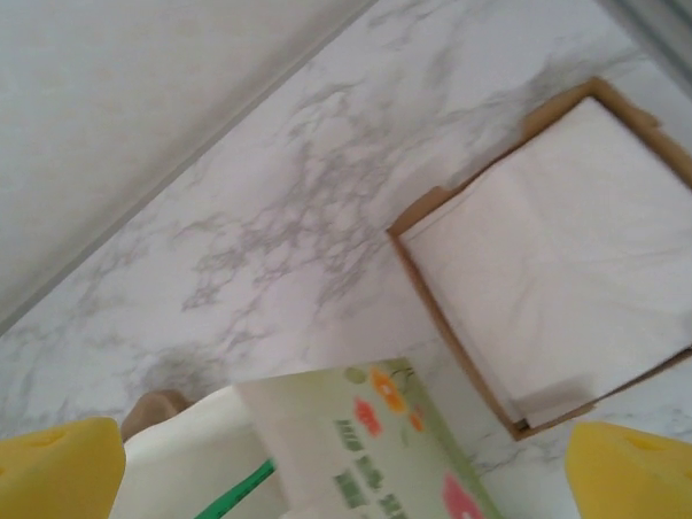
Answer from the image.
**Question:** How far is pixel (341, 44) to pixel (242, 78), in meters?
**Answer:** 0.127 meters

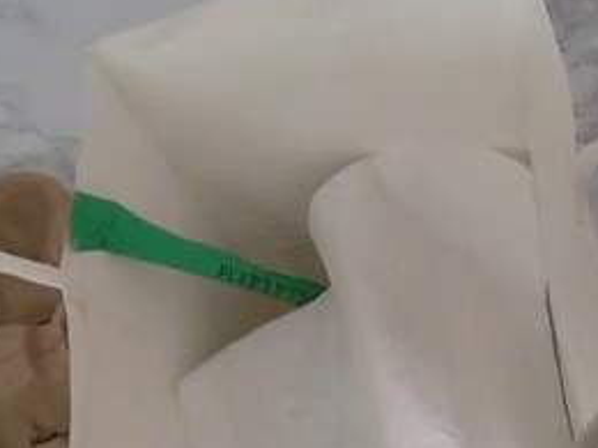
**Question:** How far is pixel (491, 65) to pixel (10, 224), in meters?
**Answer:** 0.347 meters

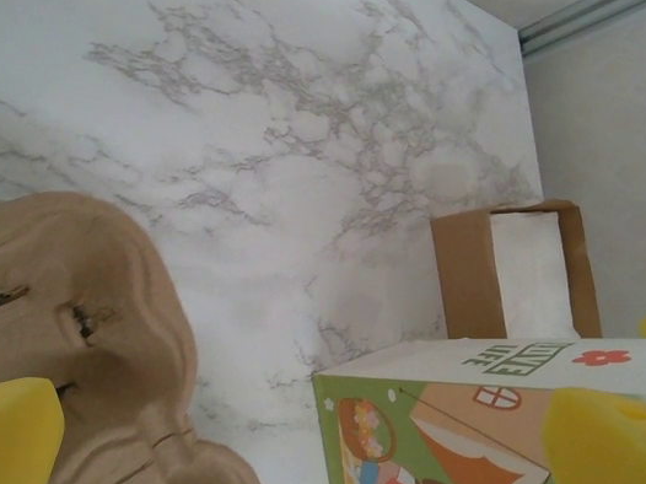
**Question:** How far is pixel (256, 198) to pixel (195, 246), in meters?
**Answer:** 0.056 meters

